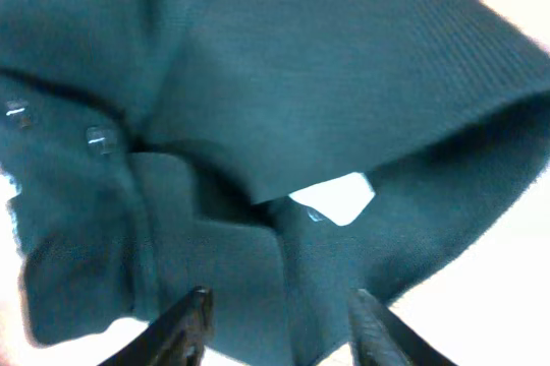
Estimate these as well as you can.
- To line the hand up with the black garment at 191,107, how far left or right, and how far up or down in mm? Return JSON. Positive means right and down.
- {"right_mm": -37, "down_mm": -42}
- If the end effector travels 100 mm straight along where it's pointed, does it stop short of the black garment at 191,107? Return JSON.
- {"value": false}
